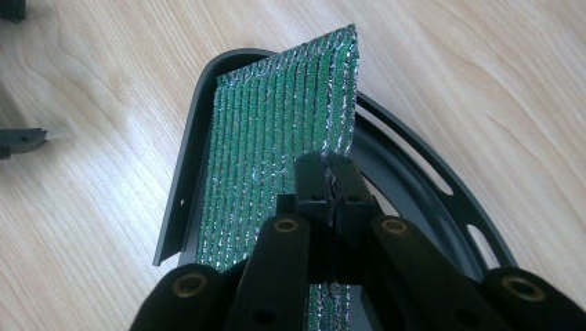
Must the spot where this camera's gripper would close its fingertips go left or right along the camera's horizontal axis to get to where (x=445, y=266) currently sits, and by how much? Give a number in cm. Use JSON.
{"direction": "right", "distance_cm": 2.1}

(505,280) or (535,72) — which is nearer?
(505,280)

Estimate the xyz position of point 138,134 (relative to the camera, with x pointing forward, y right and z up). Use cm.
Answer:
(19.9, -10.2, 2.0)

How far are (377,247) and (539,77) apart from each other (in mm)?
217

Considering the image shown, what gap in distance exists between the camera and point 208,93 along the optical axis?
0.166 m

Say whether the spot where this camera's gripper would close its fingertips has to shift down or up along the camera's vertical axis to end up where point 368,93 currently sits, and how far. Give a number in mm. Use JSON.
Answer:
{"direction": "up", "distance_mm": 55}

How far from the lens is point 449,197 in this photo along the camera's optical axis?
0.176 meters

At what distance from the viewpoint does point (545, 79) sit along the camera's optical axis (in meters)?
0.204

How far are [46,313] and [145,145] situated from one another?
0.121m

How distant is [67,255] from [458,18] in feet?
0.997

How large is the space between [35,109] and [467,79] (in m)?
0.293

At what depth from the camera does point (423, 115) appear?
20.1 centimetres

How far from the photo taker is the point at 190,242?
18.8 cm

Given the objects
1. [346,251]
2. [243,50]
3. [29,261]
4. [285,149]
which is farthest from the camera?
[29,261]

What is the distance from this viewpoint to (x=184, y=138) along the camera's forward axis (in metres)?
0.157

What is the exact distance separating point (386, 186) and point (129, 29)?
204 mm

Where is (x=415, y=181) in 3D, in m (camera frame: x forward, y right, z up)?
(0.193, 0.079, -0.010)

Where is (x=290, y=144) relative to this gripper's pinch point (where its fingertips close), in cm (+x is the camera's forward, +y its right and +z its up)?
(1.1, -0.9, 1.5)

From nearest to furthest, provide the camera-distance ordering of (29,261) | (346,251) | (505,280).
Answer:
(505,280), (346,251), (29,261)

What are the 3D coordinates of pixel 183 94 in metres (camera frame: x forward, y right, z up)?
(0.201, -0.073, 0.048)

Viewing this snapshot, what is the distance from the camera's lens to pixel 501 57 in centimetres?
20.5

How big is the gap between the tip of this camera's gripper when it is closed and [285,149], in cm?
2.2

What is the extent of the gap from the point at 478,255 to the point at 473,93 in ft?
0.351

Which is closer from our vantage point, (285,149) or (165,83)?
(285,149)

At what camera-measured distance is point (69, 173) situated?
19.5 cm

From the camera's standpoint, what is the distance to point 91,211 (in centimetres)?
19.3

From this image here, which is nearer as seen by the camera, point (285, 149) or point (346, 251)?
point (346, 251)
